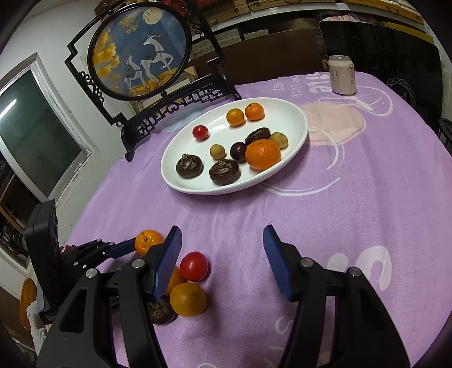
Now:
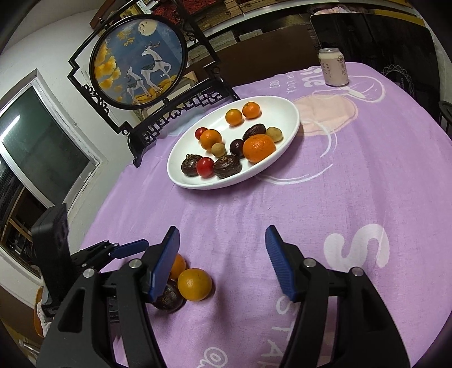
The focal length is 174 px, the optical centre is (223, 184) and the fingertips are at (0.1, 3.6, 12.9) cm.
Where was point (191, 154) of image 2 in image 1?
[187, 155]
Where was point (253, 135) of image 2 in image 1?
[257, 139]
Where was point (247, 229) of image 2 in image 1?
[246, 242]
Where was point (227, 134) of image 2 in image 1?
[227, 134]
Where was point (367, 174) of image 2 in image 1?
[373, 193]
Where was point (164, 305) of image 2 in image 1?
[156, 319]
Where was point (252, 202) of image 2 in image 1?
[252, 213]
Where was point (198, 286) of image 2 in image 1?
[191, 302]
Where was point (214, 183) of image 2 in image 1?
[212, 190]
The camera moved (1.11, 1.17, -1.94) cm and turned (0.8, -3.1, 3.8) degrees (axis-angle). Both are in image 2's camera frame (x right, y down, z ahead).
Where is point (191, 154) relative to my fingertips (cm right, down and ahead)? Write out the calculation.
In image 1: (187, 155)
Lens distortion: small
Corrected for the turn = (187, 155) rotated by (-0.8, 3.1, -3.8) degrees = (195, 160)
Shift in y = 160 − 154 = 6 px, too small to triangulate
Depth by eye ≈ 29.5 cm
Right of the camera ≈ -5.6 cm
Down from the camera ≈ -5.1 cm
Offset = (right, down, depth) − fingertips = (-5.6, -5.1, 29.5) − (0.1, 3.6, 12.9) = (-5.7, -8.7, 16.6) cm
Would closing now pinch that exact spot? no
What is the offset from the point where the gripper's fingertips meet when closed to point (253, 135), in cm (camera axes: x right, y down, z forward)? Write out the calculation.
In image 1: (257, 139)
Lens distortion: small
Corrected for the turn = (257, 139) rotated by (-0.8, 3.1, -3.8) degrees = (264, 139)
Shift in x = 264 − 253 = 11 px
Pixels from centre = 264 − 223 = 41 px
Depth = (focal length × move right − pixels from centre × move ahead) ÷ shift = (174 × 1.11 − 41 × (-1.94)) ÷ 11 = (193.14 − (-79.54)) ÷ 11 = 272.68 ÷ 11 = 24.8 cm
Right of the camera ≈ 4.4 cm
Down from the camera ≈ -7.3 cm
Offset = (right, down, depth) − fingertips = (4.4, -7.3, 24.8) − (0.1, 3.6, 12.9) = (4.3, -10.9, 11.9) cm
Would closing now pinch that exact spot? no
